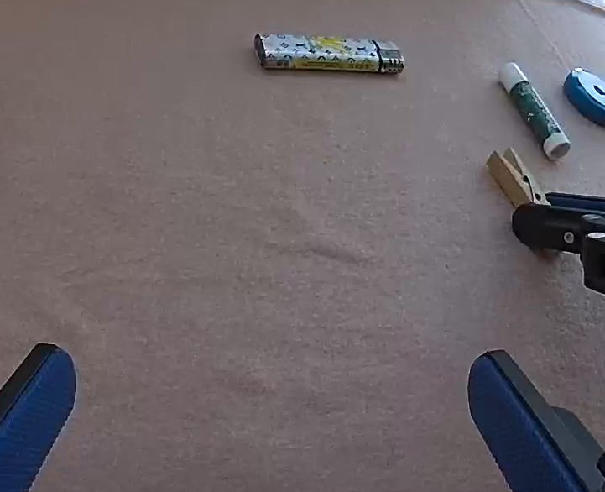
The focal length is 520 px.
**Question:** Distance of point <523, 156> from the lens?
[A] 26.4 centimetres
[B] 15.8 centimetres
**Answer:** A

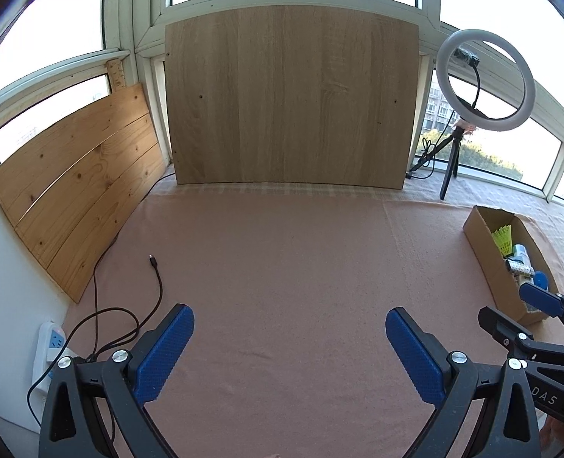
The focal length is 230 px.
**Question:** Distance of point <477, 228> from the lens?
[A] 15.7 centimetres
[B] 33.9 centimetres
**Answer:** B

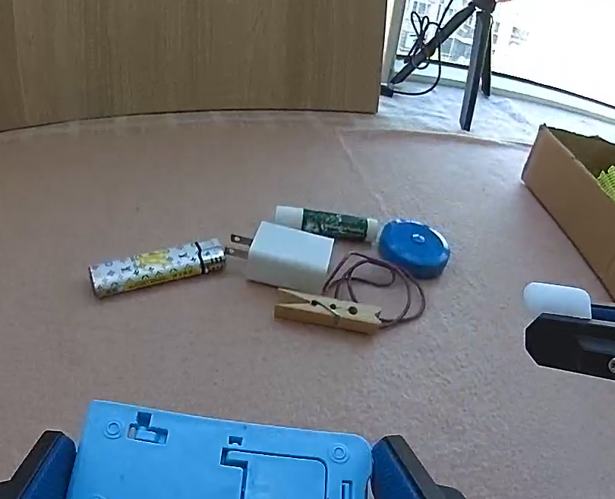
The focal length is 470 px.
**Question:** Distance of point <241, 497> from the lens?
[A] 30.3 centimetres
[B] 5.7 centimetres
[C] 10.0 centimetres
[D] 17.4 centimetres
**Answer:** C

